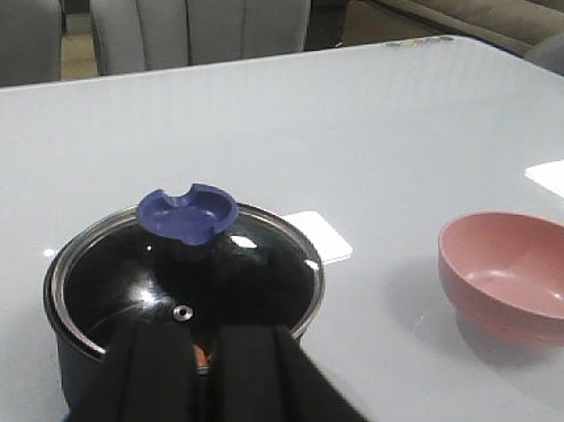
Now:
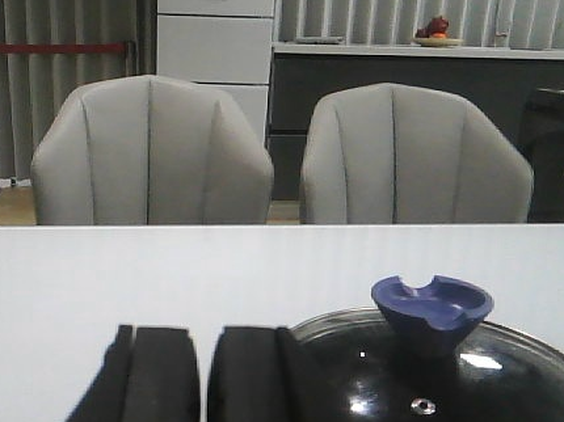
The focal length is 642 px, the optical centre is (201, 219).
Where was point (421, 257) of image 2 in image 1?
[205, 99]
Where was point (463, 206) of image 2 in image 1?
[251, 27]
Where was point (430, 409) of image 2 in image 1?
[189, 314]
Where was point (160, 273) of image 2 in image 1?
out of view
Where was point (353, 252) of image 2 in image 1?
[144, 105]
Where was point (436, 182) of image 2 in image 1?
[224, 4]
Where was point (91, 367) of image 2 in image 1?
out of view
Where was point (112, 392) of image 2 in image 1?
on the gripper
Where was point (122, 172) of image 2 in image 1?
out of view
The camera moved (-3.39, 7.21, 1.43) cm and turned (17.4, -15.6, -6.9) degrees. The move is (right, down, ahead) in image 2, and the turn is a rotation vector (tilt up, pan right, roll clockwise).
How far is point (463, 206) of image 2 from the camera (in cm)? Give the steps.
In image 1: (251, 27)
Lens distortion: small
Corrected for the turn = (251, 27) rotated by (-17.4, 15.6, 6.9) degrees = (442, 241)
Parallax in y = 241 - 206 = 35 px
Pixels from centre = 241 - 219 = 22 px
Depth = (focal length · move down - pixels from centre · move ahead) / parallax = (642 · 7.21 - 22 · 1.43) / 35 = (4628.82 - 31.46) / 35 = 4597.36 / 35 = 131.4 cm
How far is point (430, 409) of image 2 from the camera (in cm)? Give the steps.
In image 1: (189, 314)
Lens distortion: small
Corrected for the turn = (189, 314) rotated by (-17.4, 15.6, 6.9) degrees = (350, 546)
Parallax in y = 546 - 409 = 137 px
Pixels from centre = 546 - 219 = 327 px
Depth = (focal length · move down - pixels from centre · move ahead) / parallax = (642 · 7.21 - 327 · 1.43) / 137 = (4628.82 - 467.61) / 137 = 4161.21 / 137 = 30.4 cm
